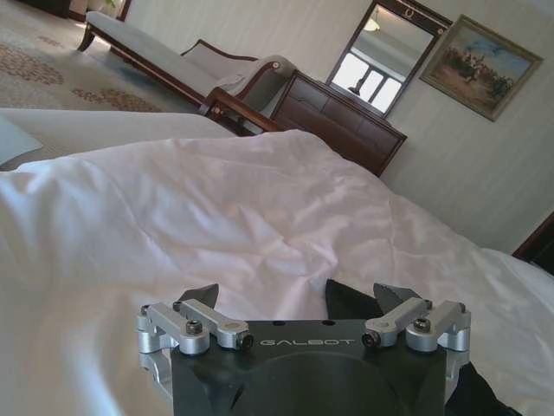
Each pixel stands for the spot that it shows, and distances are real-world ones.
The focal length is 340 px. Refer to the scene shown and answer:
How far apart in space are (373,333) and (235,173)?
19.78 inches

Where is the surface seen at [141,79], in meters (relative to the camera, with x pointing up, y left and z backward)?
(1.306, 1.344, -3.323)

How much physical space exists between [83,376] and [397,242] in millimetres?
732

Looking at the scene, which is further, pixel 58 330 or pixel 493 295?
pixel 493 295

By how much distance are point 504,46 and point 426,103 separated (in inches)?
29.58

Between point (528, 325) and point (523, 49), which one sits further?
point (523, 49)

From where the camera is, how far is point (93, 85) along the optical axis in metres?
2.503

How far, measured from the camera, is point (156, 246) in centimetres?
35.9

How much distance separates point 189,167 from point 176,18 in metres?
3.791

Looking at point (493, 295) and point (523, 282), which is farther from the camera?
point (523, 282)

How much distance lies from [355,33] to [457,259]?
2822mm

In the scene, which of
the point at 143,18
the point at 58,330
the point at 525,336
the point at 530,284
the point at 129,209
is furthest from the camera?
the point at 143,18

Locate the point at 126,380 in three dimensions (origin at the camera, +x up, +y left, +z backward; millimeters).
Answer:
(-113, 102, -228)

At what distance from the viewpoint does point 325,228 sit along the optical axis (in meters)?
0.658

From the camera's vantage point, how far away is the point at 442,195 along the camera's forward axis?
3.379 meters

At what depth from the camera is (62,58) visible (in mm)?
2672

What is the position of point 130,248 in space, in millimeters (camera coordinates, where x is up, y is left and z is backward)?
(-35, 146, -335)

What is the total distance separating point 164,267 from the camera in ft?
1.147

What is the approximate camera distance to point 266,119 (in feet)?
5.629

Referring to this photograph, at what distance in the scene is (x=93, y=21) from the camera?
3003 mm

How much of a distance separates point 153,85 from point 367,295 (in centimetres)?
348.3

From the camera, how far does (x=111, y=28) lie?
2.989m

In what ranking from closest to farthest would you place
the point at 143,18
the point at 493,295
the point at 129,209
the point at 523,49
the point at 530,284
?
the point at 129,209 → the point at 493,295 → the point at 530,284 → the point at 523,49 → the point at 143,18
